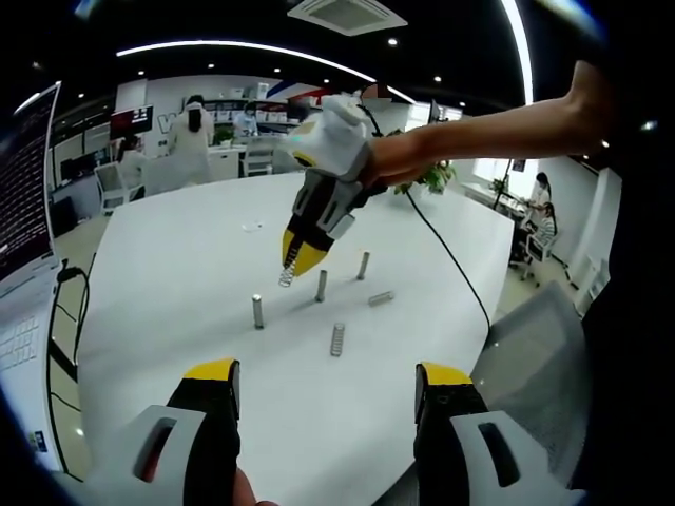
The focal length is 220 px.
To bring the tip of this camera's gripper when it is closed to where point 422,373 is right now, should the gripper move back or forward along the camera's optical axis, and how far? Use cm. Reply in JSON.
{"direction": "back", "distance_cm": 2.4}

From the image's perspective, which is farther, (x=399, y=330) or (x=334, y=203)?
(x=399, y=330)

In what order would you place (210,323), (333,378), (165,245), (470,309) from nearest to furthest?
(333,378) < (210,323) < (470,309) < (165,245)

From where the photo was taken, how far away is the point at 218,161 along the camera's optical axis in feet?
7.879

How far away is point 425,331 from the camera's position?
337 mm

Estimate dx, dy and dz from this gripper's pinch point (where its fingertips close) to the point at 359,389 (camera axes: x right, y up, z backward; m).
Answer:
(0.030, -0.097, -0.127)

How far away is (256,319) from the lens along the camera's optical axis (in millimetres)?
291

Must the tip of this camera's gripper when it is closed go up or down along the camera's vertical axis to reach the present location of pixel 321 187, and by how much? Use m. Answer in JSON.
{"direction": "up", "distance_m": 0.147}

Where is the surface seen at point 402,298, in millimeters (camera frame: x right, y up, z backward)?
(132, -67, -402)

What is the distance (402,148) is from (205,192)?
34.51 inches

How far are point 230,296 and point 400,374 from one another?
29.1cm

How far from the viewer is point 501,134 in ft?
0.563

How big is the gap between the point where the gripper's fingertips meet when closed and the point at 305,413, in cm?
14.7

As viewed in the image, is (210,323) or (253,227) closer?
(210,323)

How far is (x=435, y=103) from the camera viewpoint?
62.88 inches

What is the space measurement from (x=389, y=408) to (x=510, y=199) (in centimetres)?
384.5

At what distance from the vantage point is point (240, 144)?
119.29 inches

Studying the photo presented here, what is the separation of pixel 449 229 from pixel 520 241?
2711 mm

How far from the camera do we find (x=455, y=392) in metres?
0.072

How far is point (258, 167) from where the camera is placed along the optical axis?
2.788 m

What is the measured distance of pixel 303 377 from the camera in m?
0.247

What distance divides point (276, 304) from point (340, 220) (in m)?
0.190

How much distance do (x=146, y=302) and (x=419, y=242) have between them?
0.692m

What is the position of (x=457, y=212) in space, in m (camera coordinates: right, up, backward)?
(0.691, 0.282, -1.073)

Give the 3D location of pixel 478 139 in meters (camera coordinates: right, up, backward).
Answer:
(0.169, 0.143, -0.188)

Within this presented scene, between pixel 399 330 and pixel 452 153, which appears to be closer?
pixel 452 153

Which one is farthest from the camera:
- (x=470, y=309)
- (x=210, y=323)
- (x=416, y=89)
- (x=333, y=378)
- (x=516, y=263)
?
(x=416, y=89)
